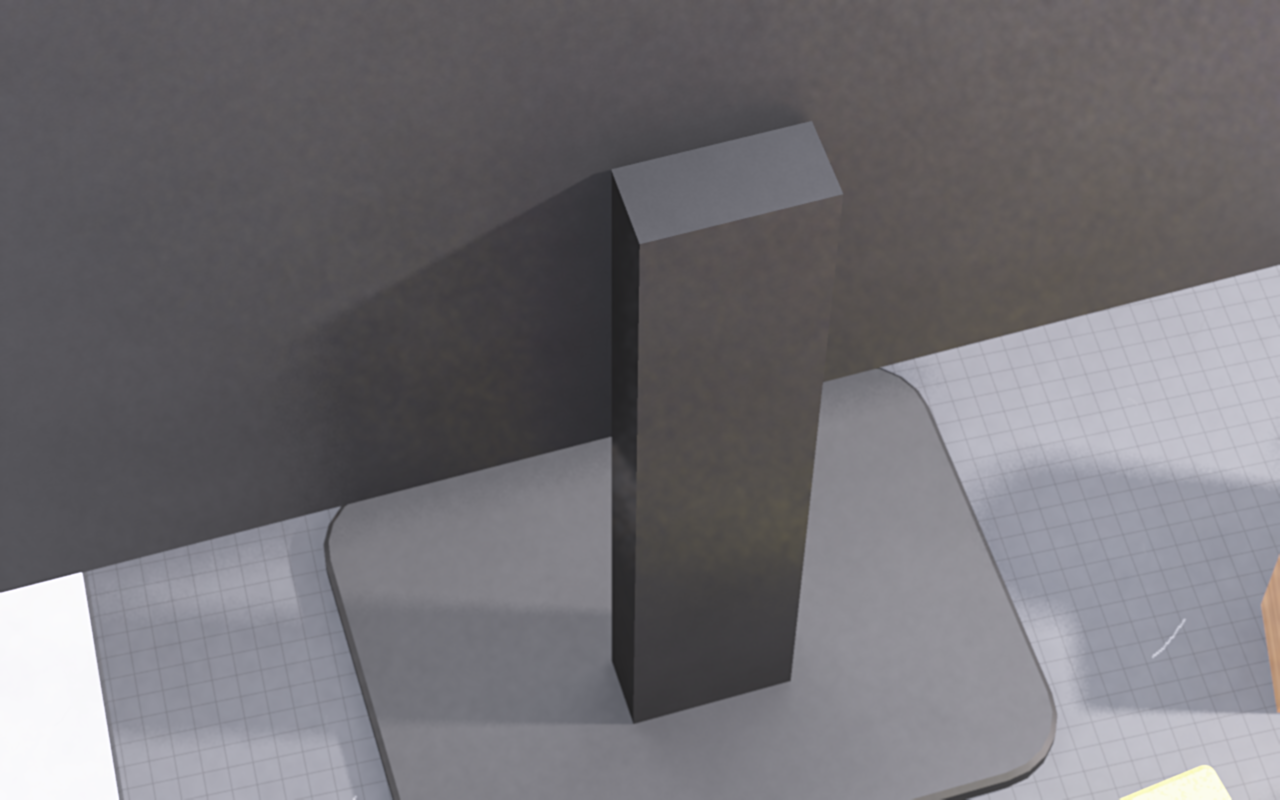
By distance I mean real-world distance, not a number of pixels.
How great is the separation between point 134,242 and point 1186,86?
0.293 meters

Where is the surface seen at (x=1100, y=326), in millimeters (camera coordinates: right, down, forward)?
(168, -27, 1092)

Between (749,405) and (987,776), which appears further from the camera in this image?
(987,776)

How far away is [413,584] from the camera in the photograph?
1.020 m

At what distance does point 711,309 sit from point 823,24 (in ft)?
0.285

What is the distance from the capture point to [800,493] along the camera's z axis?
2.944ft

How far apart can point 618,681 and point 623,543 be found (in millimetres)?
99

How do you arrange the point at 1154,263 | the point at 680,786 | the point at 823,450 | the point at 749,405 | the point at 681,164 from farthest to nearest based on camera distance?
the point at 823,450 → the point at 680,786 → the point at 1154,263 → the point at 749,405 → the point at 681,164

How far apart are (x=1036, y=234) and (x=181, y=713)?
337 millimetres

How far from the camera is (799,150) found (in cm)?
78.2

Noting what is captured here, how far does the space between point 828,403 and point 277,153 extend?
0.367 metres

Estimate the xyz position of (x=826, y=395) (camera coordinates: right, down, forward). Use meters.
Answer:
(0.066, -0.002, 1.063)

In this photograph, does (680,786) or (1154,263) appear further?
(680,786)

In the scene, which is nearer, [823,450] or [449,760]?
[449,760]

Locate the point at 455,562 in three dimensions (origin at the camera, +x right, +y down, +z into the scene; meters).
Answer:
(-0.063, 0.056, 1.025)

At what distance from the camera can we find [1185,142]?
2.798 feet

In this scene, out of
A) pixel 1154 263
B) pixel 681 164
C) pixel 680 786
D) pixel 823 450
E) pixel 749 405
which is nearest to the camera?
pixel 681 164

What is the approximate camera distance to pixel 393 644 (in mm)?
1007

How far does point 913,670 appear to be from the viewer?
1003 mm

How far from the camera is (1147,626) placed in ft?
3.361

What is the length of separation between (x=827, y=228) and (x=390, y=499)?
298 mm

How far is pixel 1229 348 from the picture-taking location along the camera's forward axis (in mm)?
1087

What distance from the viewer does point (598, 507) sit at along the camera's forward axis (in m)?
1.037
